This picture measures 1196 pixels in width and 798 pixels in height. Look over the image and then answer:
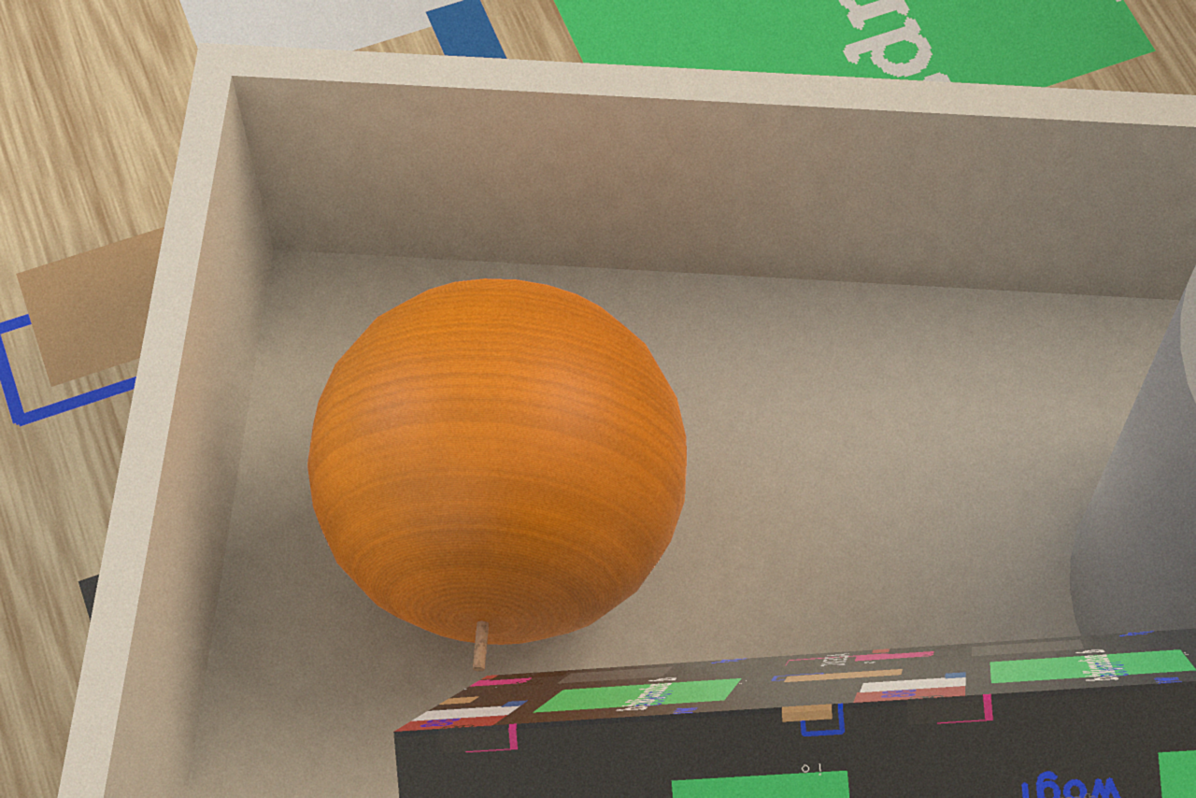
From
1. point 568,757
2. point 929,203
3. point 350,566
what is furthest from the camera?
point 929,203

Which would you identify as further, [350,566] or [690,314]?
[690,314]

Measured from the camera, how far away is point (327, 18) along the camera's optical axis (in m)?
0.593

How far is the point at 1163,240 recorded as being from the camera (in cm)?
52.5

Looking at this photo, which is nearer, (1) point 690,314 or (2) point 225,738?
(2) point 225,738

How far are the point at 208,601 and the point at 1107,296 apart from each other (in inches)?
9.03

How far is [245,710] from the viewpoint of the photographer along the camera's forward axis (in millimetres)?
497

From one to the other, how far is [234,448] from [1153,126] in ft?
0.723

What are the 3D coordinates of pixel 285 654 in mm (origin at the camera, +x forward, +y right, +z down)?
(503, -71, 58)

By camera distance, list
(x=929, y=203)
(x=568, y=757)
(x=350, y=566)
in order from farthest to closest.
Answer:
(x=929, y=203) → (x=350, y=566) → (x=568, y=757)

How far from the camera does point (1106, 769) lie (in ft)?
1.104

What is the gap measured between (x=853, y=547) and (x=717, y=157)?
9.5 cm

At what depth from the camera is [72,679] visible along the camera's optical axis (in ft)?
1.652

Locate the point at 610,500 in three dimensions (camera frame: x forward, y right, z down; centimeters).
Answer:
(44.9, 0.3, 2.0)

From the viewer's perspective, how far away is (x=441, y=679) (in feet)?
1.642

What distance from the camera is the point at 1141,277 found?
1.769 feet

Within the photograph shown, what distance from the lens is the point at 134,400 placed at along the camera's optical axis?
1.485 ft

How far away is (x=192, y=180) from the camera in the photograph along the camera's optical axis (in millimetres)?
478

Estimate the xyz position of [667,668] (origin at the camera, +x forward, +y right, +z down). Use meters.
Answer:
(0.411, 0.013, 0.050)

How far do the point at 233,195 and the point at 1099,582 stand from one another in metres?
0.210

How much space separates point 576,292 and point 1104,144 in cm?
13.4

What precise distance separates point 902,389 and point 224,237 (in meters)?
0.165
